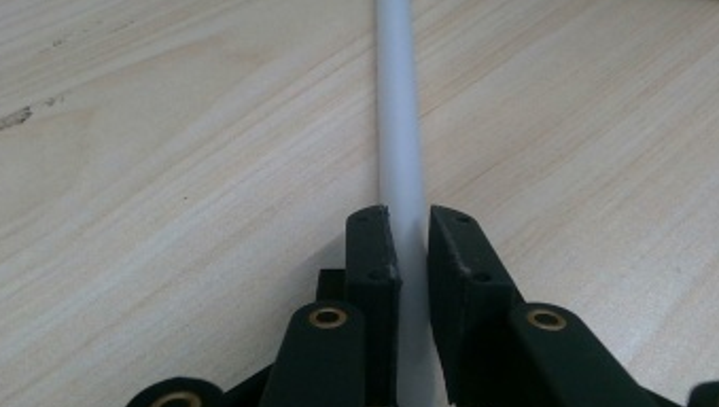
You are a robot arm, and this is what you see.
Operator: Measure the straight-line distance from the spot at pixel (x=297, y=223) to the thin white plastic rod at pixel (x=395, y=96). (in centimeters)
Robot: 4.8 cm
Operator: Say how much deeper the spot at pixel (x=90, y=9) sits than the spot at pixel (x=297, y=223). (in centimeters)
Robot: 3.7 cm
Operator: Work out how far the thin white plastic rod at pixel (x=395, y=96) is from the camera's viewpoint. (in centimeters)
Robot: 13.6 cm
Operator: Give an estimate of the distance between the spot at pixel (x=696, y=136) and the spot at pixel (x=90, y=9). (in centimeters)
Robot: 20.0 cm
Operator: The spot at pixel (x=696, y=136) or the spot at pixel (x=177, y=238): which one is farther away from the camera?
Robot: the spot at pixel (x=696, y=136)
